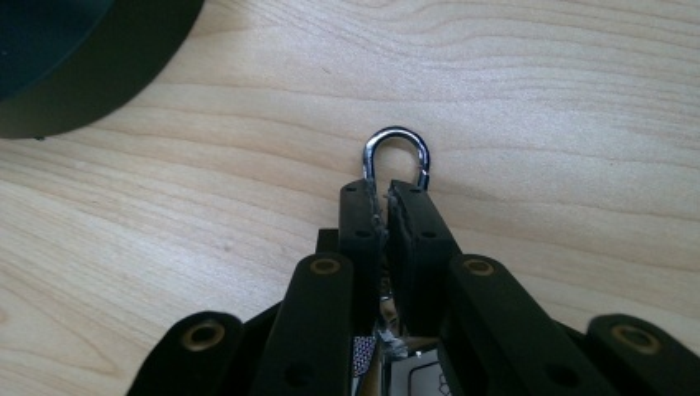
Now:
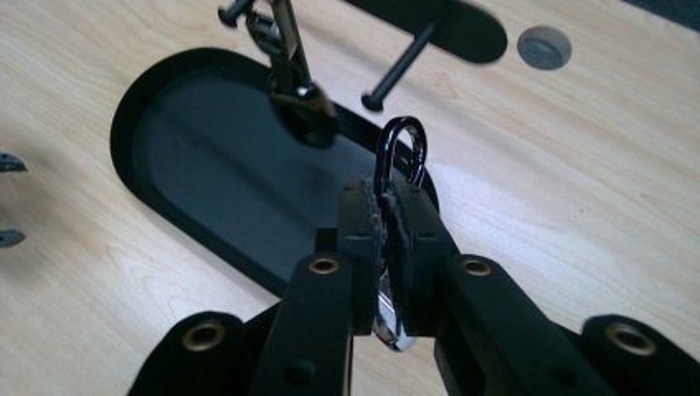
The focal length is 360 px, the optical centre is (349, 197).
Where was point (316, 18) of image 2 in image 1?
out of view
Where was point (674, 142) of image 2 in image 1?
out of view
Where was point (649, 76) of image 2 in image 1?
out of view
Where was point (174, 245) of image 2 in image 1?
out of view
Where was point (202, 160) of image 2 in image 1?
out of view
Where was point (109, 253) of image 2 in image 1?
out of view
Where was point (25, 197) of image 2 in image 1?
out of view
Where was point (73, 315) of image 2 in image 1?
out of view
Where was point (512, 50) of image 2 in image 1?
out of view
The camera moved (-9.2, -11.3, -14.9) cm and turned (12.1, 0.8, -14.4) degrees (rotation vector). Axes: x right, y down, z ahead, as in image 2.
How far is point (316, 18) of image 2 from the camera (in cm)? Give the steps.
Same point in image 1: out of view, so can't triangulate
Depth by eye ≈ 35.9 cm
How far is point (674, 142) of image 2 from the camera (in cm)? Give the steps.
Same point in image 1: out of view, so can't triangulate
Depth by eye ≈ 30.1 cm
